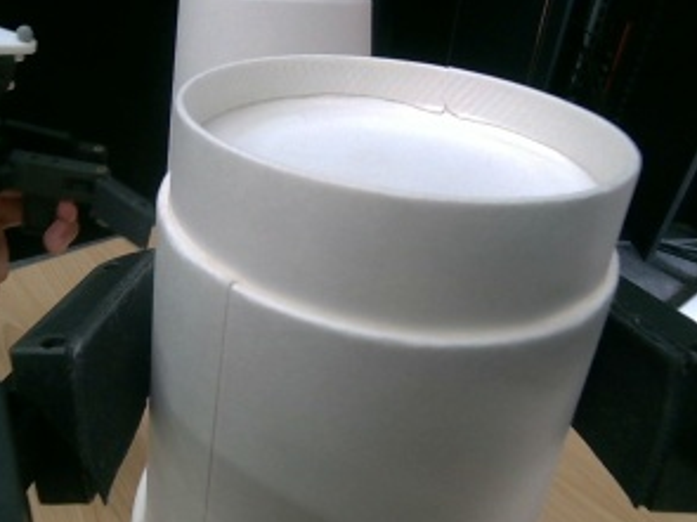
<question>Distance of the surface at (681, 286) from the lens (feet)? Just the number.</question>
<answer>5.8</answer>
<question>between the surface at (145, 114) and the surface at (596, 57) which is further from camera</question>
<answer>surface at (596, 57)</answer>
<question>Quick check: how far is the surface at (244, 407) from the surface at (648, 5) (feet)? Just the number.</question>
<answer>7.2</answer>
<question>how much behind the surface at (244, 407) is the surface at (114, 105)
Give it in feet. Just the number.</question>
<answer>3.3</answer>
<question>Could you estimate how far the surface at (648, 5) is from the camera (feet)? Just the number.</question>
<answer>6.0</answer>
